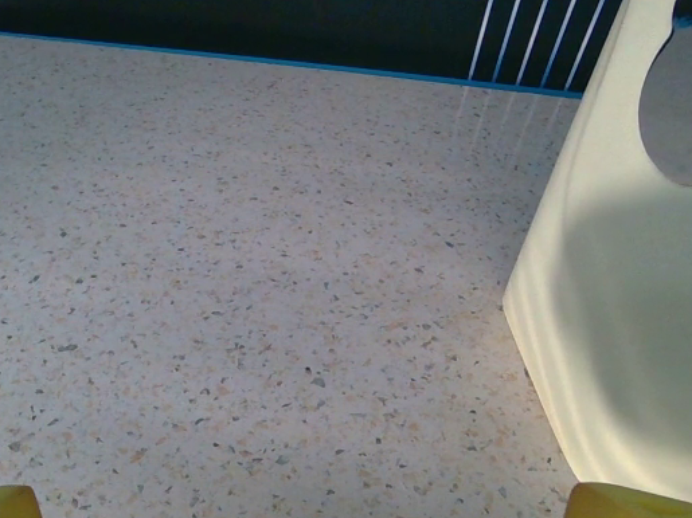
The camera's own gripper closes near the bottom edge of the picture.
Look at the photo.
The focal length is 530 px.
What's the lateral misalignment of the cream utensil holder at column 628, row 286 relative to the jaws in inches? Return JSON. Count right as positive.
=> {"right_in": 3.6}
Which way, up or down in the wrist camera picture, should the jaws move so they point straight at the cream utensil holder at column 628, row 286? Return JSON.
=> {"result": "up"}
